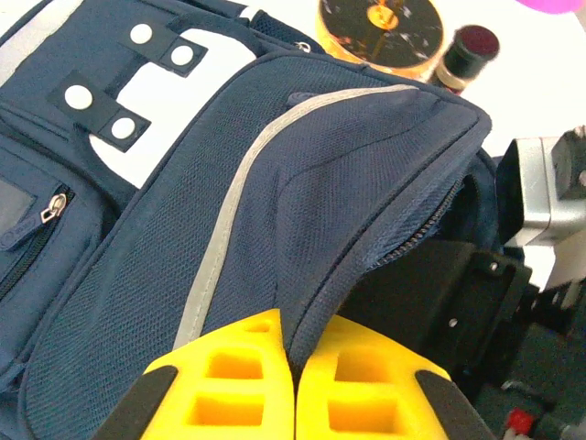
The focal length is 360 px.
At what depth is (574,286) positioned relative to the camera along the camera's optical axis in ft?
0.345

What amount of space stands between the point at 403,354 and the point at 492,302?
0.248ft

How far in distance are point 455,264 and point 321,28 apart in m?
0.357

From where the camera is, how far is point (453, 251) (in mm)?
130

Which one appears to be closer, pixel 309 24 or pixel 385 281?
pixel 385 281

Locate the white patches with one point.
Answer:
[184, 87]

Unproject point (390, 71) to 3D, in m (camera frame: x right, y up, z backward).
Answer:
(0.107, 0.160, -0.388)

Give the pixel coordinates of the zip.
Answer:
[430,221]

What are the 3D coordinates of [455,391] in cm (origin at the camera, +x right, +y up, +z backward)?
(2.7, -2.8, -5.8)

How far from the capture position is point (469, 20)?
18.32 inches

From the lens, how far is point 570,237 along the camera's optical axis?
13.6 centimetres

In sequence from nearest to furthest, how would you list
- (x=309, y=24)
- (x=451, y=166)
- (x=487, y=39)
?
(x=451, y=166), (x=487, y=39), (x=309, y=24)

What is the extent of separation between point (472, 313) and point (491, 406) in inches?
1.28

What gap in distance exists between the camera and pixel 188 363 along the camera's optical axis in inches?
2.57

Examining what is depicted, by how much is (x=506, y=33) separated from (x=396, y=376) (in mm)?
557

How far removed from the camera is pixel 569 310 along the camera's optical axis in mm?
102

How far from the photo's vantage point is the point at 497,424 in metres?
0.099

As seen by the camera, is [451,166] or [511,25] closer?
[451,166]

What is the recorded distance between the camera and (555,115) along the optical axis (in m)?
0.432
